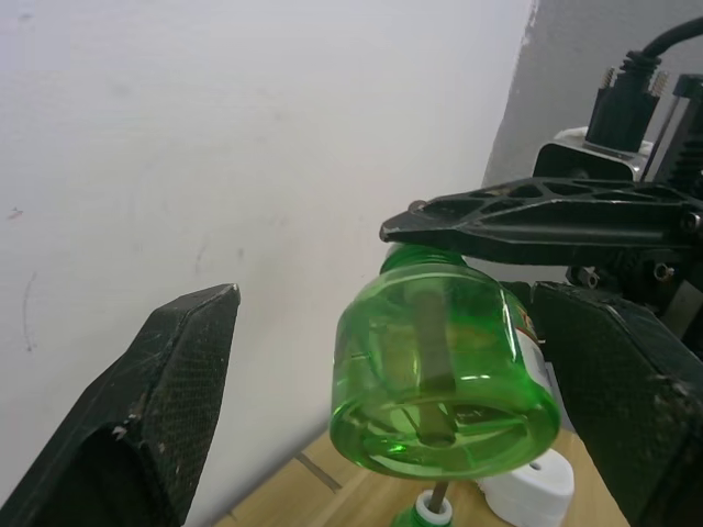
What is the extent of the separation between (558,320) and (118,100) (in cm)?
22.1

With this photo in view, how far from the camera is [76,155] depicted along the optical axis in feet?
0.669

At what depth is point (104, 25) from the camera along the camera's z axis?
200 millimetres

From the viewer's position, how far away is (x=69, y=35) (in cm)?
18.8

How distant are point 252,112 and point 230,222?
7.6 cm

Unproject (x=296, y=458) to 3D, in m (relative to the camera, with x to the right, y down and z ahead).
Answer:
(-0.047, 0.175, 0.379)

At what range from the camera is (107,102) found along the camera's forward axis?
0.210 meters

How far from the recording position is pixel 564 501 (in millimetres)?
323

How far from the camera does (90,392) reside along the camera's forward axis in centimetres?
6.3

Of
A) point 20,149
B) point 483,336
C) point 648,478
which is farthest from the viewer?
point 20,149

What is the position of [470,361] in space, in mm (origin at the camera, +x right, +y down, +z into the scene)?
(23, 20, 84)

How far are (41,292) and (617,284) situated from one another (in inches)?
9.37

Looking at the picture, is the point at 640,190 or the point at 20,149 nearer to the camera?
the point at 640,190

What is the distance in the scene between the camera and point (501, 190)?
0.378 feet

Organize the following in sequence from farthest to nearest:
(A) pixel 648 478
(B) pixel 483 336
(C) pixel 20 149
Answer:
(C) pixel 20 149 → (B) pixel 483 336 → (A) pixel 648 478

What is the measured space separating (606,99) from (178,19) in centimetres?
21.2

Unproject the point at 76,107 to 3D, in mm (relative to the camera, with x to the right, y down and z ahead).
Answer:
(-125, -69, 198)

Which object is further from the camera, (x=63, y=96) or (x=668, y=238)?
(x=63, y=96)

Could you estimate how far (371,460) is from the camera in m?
0.093

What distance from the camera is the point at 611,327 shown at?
73 millimetres

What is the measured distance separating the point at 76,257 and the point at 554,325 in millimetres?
219

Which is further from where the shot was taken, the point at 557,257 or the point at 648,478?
the point at 557,257
